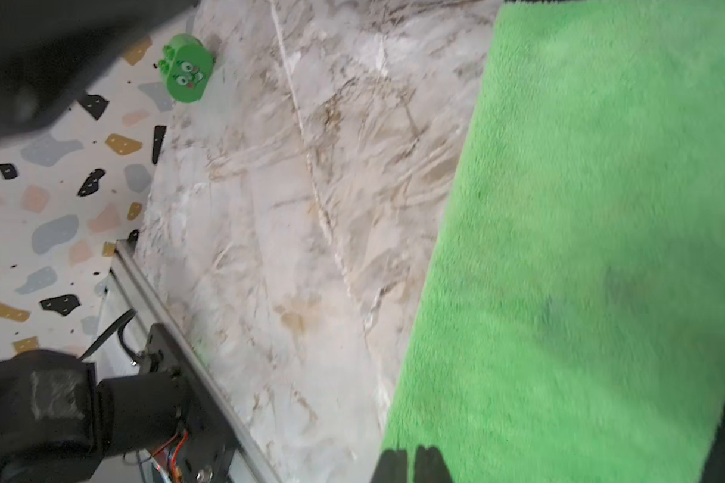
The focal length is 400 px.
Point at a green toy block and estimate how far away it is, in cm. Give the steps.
Position in the image: (187, 62)
Edges: (172, 96), (196, 38)
Span in pixels = √((196 − 172)² + (96 − 38)²) = 63 px
Physical span ≈ 6.5 cm
Distance = focal length × physical span / span in pixels = 400 × 6.5 / 63 = 41.3 cm
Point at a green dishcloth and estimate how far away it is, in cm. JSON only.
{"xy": [608, 243], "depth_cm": 17.0}
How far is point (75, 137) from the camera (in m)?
0.52
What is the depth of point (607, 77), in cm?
17.9
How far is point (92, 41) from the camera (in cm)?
11.9
